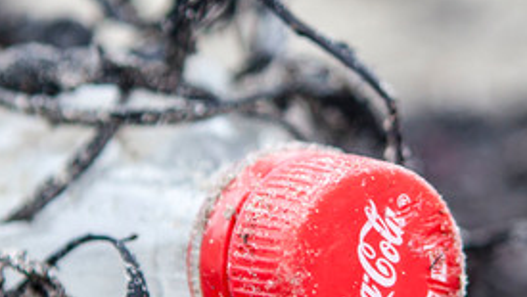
- the plastic bottle located at column 183, row 228 vs the red bottle cap located at column 326, row 265 nearer: The red bottle cap.
